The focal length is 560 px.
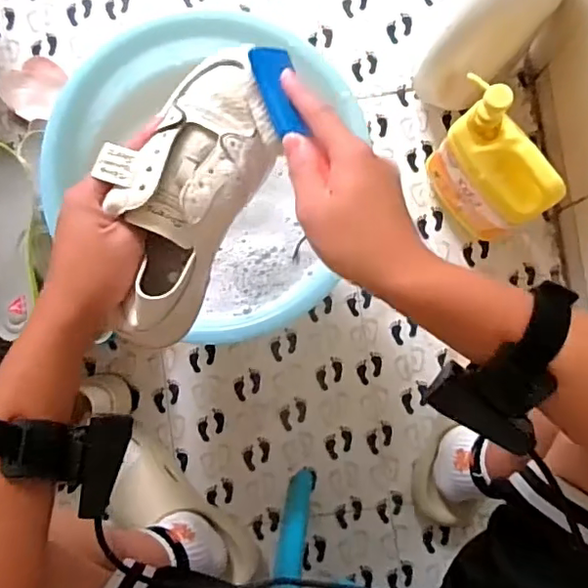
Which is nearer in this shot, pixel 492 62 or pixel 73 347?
pixel 73 347

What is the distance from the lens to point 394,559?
2.673ft

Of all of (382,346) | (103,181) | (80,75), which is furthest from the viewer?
(382,346)

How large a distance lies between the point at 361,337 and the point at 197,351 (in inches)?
9.69

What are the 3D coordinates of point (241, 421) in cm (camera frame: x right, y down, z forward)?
(-7.8, 19.0, 83.7)

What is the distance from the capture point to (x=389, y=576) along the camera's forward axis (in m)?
0.81

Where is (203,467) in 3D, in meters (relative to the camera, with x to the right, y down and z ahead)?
(-0.134, 0.256, 0.830)

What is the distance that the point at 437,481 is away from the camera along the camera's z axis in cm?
77.9

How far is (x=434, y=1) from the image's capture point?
0.86m

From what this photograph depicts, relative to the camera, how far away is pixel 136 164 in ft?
1.34

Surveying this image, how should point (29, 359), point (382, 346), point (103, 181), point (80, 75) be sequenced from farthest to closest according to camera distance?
point (382, 346) > point (80, 75) > point (103, 181) > point (29, 359)

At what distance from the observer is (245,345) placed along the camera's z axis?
2.763 ft

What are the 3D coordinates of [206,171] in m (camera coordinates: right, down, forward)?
(-0.062, -0.087, 0.401)

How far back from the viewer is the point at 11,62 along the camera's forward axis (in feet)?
2.91

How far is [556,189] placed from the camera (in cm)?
61.5

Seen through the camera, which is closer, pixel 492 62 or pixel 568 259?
pixel 492 62

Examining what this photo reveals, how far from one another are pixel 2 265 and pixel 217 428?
37.1 cm

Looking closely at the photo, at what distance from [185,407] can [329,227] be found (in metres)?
0.56

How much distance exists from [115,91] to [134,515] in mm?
519

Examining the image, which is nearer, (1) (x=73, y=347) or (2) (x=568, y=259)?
(1) (x=73, y=347)

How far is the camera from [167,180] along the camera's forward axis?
1.344 ft

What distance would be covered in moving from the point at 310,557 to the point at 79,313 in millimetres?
580

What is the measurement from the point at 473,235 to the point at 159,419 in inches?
21.36
